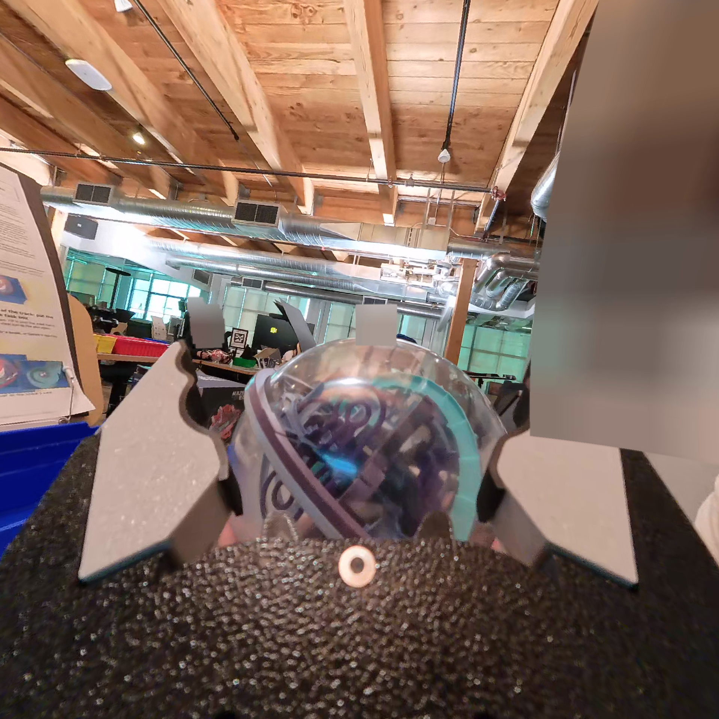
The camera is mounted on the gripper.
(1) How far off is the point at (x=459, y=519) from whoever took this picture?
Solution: 11.9 cm
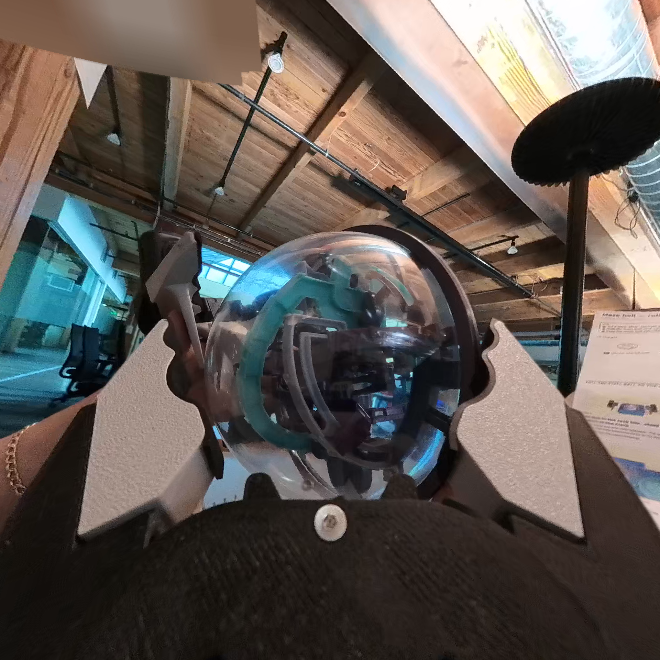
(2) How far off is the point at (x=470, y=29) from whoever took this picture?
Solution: 149.8 cm
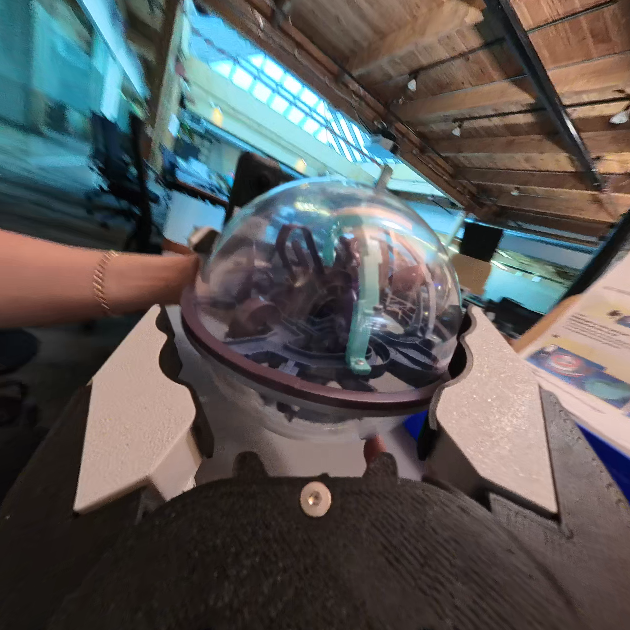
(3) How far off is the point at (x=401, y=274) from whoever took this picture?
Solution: 12.2 cm
